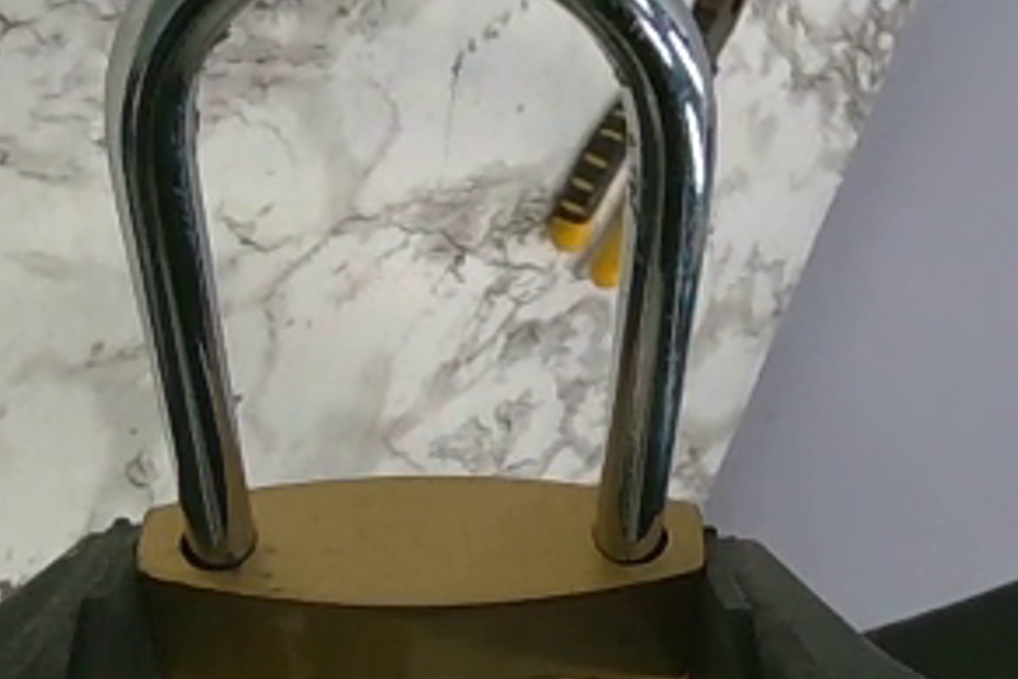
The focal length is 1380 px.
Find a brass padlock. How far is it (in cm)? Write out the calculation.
Position in the image: (397, 649)
Edges: (152, 337), (687, 337)
Span in pixels = 687 - 152 = 535 px
True span ~ 4.9 cm
Distance from the camera = focal length * true span / span in pixels = 1380 * 4.9 / 535 = 12.6 cm
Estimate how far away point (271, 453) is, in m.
0.418
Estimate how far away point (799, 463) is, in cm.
80.2
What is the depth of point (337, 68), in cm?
36.4
